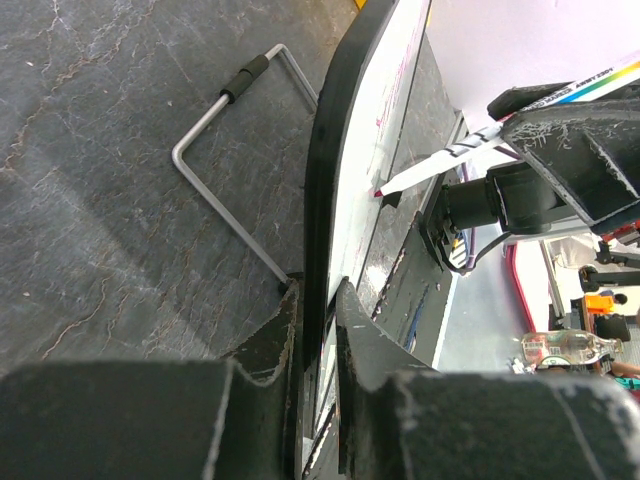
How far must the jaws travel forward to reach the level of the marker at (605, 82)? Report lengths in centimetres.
7.5 centimetres along the approach axis.
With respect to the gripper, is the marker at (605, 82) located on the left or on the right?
Looks like right.
